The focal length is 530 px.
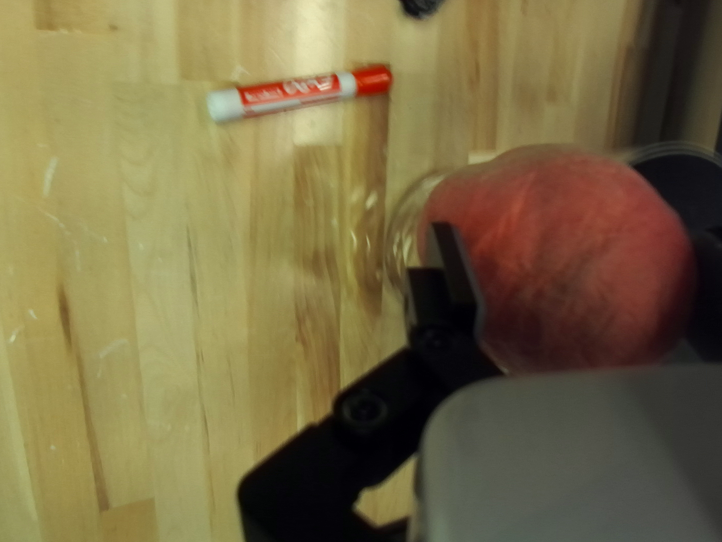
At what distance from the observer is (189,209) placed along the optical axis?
1.080ft

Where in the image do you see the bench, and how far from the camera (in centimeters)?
[20,251], 29.4 centimeters

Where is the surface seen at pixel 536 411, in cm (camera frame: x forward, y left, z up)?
(7.4, -2.4, -1.9)

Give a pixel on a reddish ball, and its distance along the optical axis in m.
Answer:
(578, 257), 0.143 m

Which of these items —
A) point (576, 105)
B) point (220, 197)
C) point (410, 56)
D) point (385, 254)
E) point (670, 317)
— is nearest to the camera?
point (670, 317)

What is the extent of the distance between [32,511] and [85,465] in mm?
41

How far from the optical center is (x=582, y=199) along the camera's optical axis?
15.1 cm

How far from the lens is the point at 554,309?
14.3 cm

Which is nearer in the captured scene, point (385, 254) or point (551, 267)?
point (551, 267)

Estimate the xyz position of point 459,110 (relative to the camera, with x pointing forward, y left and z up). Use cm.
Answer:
(39.6, -7.3, 11.9)

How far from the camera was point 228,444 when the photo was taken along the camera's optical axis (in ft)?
1.263

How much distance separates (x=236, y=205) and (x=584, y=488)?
0.305 meters

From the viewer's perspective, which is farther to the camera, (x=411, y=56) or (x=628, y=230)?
(x=411, y=56)

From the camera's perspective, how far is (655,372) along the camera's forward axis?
80 mm

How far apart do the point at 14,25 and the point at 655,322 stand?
316mm

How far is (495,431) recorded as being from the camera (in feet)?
0.233

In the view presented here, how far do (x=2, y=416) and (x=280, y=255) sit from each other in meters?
0.193

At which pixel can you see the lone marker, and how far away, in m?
(293,93), 0.320 m

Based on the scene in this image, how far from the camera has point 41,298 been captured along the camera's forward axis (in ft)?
1.003

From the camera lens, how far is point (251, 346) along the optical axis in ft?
1.223
